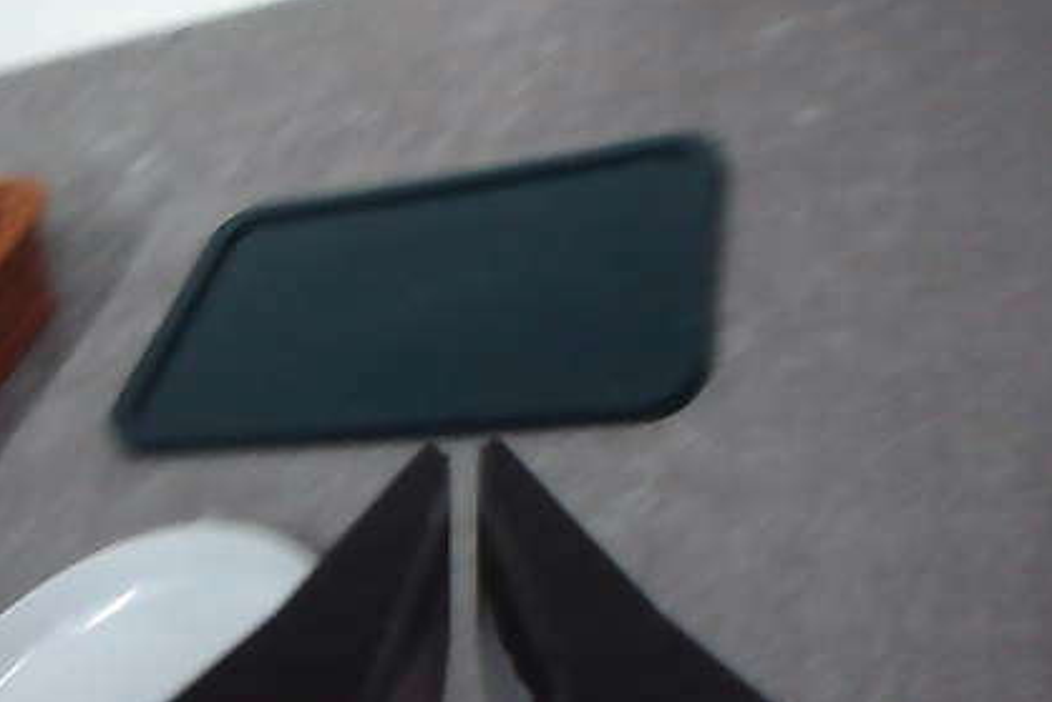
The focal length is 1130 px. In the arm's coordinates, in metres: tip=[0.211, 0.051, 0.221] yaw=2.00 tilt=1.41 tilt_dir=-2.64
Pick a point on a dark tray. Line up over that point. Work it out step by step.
Dark tray: pixel (439, 300)
Going straight down, the gripper lands: below the picture
Error right in the picture ≈ -0.084 m
Error up in the picture ≈ 0.306 m
Picture right, in the arm's axes = (cos(yaw), sin(yaw)) = (cos(2.00), sin(2.00)) = (-0.416, 0.909)
Picture up, in the arm's axes = (-sin(yaw), cos(yaw)) = (-0.909, -0.416)
Move = error right × picture right + error up × picture up = -0.084 × (-0.416, 0.909) + 0.306 × (-0.909, -0.416) = (-0.243, -0.204) m
Target = tip + move = (0.211, 0.051) + (-0.243, -0.204) = (-0.032, -0.153) m
Distance to move = √((-0.243)² + (-0.204)²) = 0.317 m
Already lined up (within 0.02 m)? 0.317 ≥ 0.02, so no
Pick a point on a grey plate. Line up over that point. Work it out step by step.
Grey plate: pixel (86, 663)
Going straight down, the gripper lands: below the picture
Error right in the picture ≈ -0.222 m
Error up in the picture ≈ 0.172 m
Picture right, in the arm's axes = (cos(yaw), sin(yaw)) = (cos(2.00), sin(2.00)) = (-0.416, 0.909)
Picture up, in the arm's axes = (-sin(yaw), cos(yaw)) = (-0.909, -0.416)
Move = error right × picture right + error up × picture up = -0.222 × (-0.416, 0.909) + 0.172 × (-0.909, -0.416) = (-0.064, -0.273) m
Target = tip + move = (0.211, 0.051) + (-0.064, -0.273) = (0.147, -0.222) m
Distance to move = √((-0.064)² + (-0.273)²) = 0.280 m
Already lined up (within 0.02 m)? 0.280 ≥ 0.02, so no
